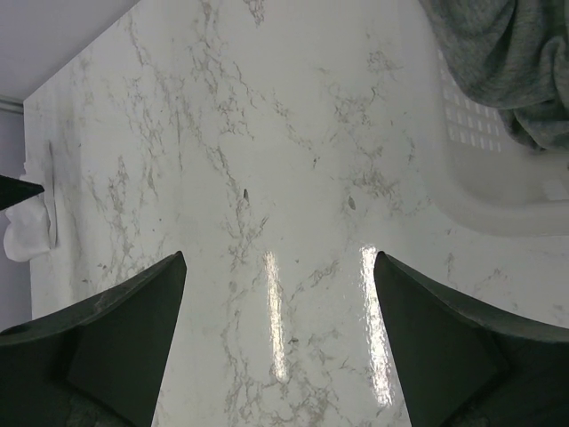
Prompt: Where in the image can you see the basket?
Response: 498,200

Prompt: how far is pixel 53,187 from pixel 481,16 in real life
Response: roughly 31.3 in

